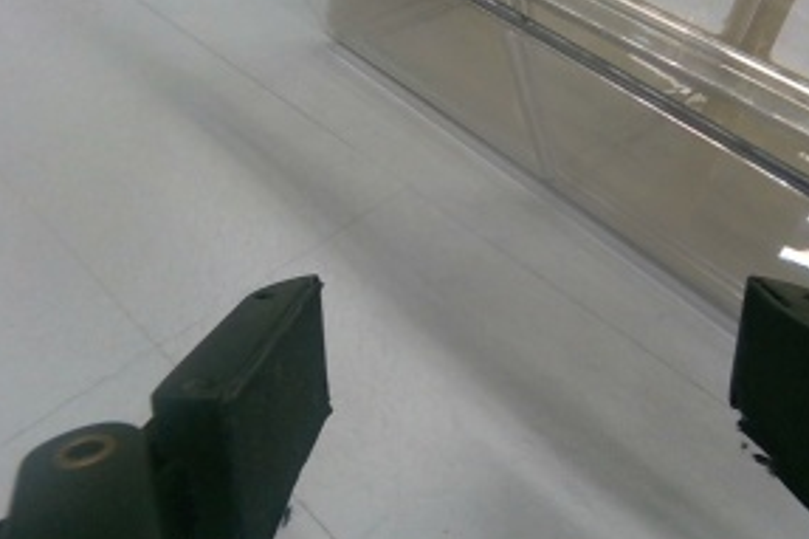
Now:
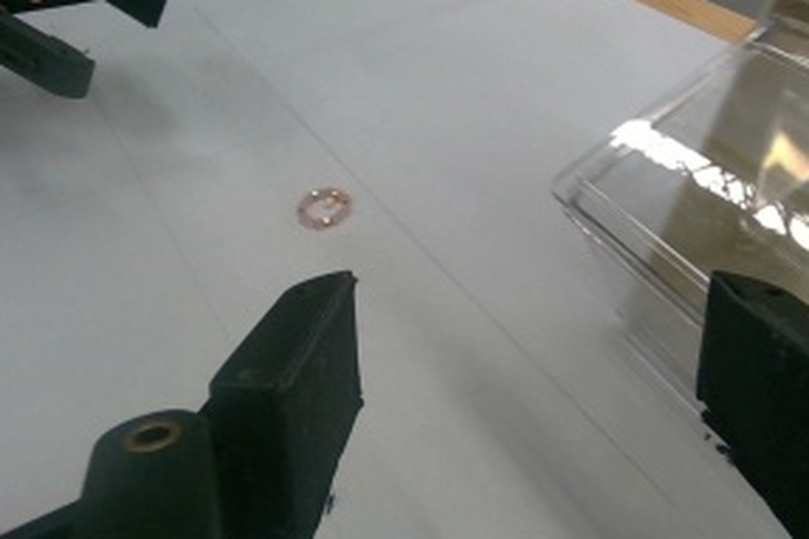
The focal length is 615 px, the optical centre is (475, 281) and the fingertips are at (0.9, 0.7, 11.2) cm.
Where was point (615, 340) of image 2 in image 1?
[322, 51]
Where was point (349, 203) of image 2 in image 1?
out of view
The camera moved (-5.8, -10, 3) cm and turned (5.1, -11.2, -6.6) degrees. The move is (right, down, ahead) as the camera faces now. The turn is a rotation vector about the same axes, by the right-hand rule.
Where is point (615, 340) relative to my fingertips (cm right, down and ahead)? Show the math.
In image 1: (322, 51)
Lens distortion: small
Corrected for the turn = (322, 51) rotated by (-5.1, 11.2, 6.6) degrees = (470, 108)
Disparity in y = 108 - 340 = -232 px
Pixels from centre = 108 - 281 = -173 px
Depth = (focal length · move down - pixels from centre · move ahead) / disparity = (615 · (-10) - (-173) · 3) / (-232) = (-6150 - (-519)) / (-232) = -5631 / (-232) = 24.3 cm
Right of the camera = (x - centre x) · depth / focal length = (615 - 475) · 24.3 / 615 = 5.5 cm
Down from the camera = (y - centre y) · depth / focal length = (340 - 281) · 24.3 / 615 = 2.3 cm
From the fingertips = (right, down, depth) - fingertips = (5.5, 2.3, 24.3) - (0.9, 0.7, 11.2) = (4.6, 1.6, 13.1) cm
Would closing now pinch that exact spot? no
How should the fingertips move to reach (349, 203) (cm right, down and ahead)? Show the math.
In image 1: out of view, so can't triangulate
Depth ≈ 30.5 cm
Right of the camera = (x - centre x) · depth / focal length = (349 - 475) · 30.5 / 615 = -6.2 cm
Down from the camera = (y - centre y) · depth / focal length = (203 - 281) · 30.5 / 615 = -3.9 cm
From the fingertips = (right, down, depth) - fingertips = (-6.2, -3.9, 30.5) - (0.9, 0.7, 11.2) = (-7.1, -4.6, 19.3) cm
Would closing now pinch that exact spot? no
